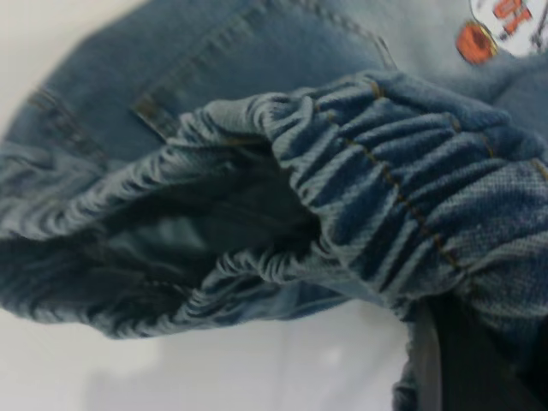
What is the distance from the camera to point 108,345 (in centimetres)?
25.9

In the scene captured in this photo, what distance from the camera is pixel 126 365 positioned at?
0.849ft

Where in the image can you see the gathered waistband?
[386, 188]

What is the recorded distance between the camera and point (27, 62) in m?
0.271

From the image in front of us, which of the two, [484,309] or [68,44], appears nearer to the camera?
[484,309]

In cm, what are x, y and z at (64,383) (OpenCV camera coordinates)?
(-10.2, 8.1, 25.2)

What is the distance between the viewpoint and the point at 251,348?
0.890 feet

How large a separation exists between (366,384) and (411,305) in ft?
0.564

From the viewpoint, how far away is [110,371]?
25.7 cm

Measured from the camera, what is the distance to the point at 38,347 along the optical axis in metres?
0.252

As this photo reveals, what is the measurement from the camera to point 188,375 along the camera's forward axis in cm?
26.4

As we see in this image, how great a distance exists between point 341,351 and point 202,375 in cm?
7.4

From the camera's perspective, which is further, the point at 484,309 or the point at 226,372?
the point at 226,372

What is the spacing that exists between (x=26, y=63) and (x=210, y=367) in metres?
0.181

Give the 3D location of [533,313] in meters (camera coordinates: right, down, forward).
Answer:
(0.048, 0.020, 0.101)

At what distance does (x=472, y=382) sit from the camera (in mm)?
87

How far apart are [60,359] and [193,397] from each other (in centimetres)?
6.6
